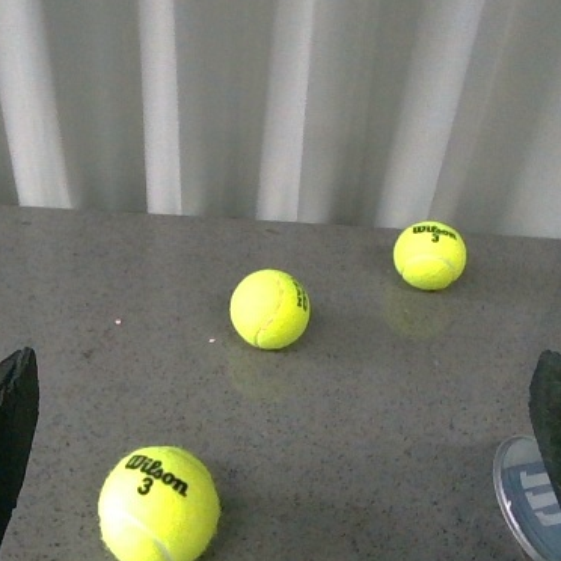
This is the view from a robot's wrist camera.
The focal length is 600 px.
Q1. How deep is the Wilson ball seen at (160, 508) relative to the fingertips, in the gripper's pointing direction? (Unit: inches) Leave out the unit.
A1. 5.1

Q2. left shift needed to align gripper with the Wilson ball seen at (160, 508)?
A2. Yes

